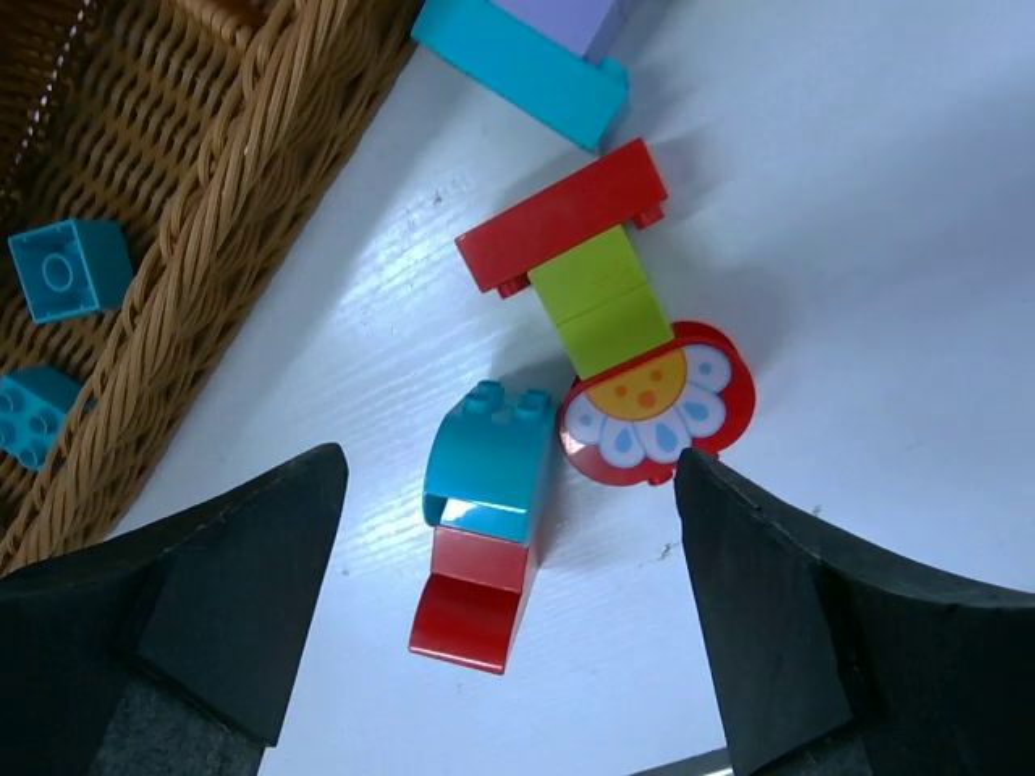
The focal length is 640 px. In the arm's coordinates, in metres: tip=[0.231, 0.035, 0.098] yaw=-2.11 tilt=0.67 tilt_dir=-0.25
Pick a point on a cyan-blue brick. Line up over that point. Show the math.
Cyan-blue brick: pixel (73, 265)
Spot straight below the gripper: (555, 399)
Gap right in the picture ≈ -0.174 m
Gap up in the picture ≈ 0.042 m
Picture right, in the arm's axes = (cos(yaw), sin(yaw)) = (cos(-2.11), sin(-2.11)) = (-0.513, -0.858)
Picture up, in the arm's axes = (-sin(yaw), cos(yaw)) = (0.858, -0.513)
Move = gap right × picture right + gap up × picture up = -0.174 × (-0.513, -0.858) + 0.042 × (0.858, -0.513) = (0.125, 0.128) m
Goal = tip + move = (0.231, 0.035) + (0.125, 0.128) = (0.356, 0.163) m
Length of the move = √(0.125² + 0.128²) = 0.179 m
Lined up already (within 0.02 m)? 0.179 ≥ 0.02, so no
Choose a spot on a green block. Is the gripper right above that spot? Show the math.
Green block: pixel (599, 270)
Spot straight below the gripper: (555, 399)
Gap right in the picture ≈ 0.014 m
Gap up in the picture ≈ 0.041 m
Picture right, in the arm's axes = (cos(yaw), sin(yaw)) = (cos(-2.11), sin(-2.11)) = (-0.513, -0.858)
Picture up, in the arm's axes = (-sin(yaw), cos(yaw)) = (0.858, -0.513)
Move = gap right × picture right + gap up × picture up = 0.014 × (-0.513, -0.858) + 0.041 × (0.858, -0.513) = (0.028, -0.033) m
Goal = tip + move = (0.231, 0.035) + (0.028, -0.033) = (0.259, 0.002) m
Length of the move = √(0.028² + (-0.033)²) = 0.043 m
Lined up (within 0.02 m)? 0.043 ≥ 0.02, so no
